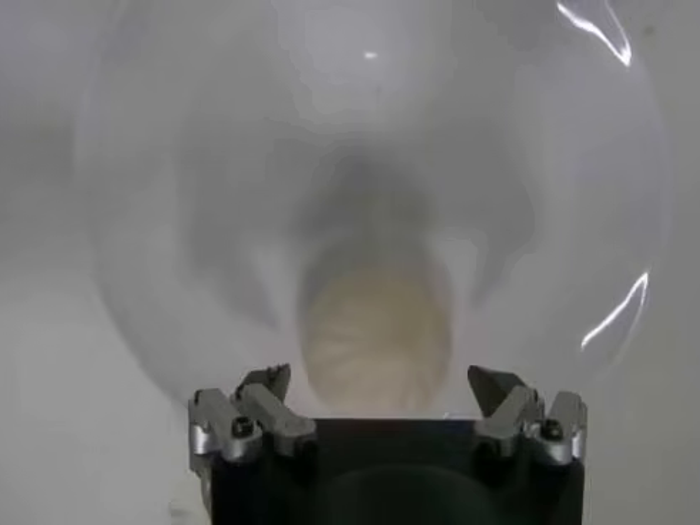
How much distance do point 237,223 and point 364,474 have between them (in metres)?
0.161

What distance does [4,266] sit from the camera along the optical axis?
245 millimetres

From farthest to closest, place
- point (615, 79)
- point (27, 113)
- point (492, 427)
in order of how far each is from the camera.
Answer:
point (615, 79) > point (27, 113) > point (492, 427)

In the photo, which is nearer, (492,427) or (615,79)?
(492,427)

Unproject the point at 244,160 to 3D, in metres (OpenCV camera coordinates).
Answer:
(-0.058, -0.056, 0.258)

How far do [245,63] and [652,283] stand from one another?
28.4cm

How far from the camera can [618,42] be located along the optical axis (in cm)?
28.9

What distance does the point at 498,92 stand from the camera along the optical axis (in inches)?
10.96

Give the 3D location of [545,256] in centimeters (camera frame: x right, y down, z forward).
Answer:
(12.1, -0.4, 28.5)

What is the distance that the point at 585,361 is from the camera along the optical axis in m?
0.292

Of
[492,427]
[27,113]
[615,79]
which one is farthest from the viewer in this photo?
[615,79]

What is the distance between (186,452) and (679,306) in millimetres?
320

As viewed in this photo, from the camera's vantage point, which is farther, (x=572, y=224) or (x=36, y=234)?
(x=572, y=224)

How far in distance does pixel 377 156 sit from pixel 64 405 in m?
0.217

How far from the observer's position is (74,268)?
0.249m

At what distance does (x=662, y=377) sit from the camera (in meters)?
0.300

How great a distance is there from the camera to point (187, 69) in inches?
9.74

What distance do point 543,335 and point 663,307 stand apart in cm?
8.8

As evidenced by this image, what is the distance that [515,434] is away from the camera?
0.490 feet

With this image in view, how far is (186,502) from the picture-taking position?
258mm

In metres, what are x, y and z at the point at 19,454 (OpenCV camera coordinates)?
(-0.174, 0.101, 0.246)

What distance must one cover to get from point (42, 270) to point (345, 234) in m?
0.162

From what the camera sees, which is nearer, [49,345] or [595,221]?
[49,345]
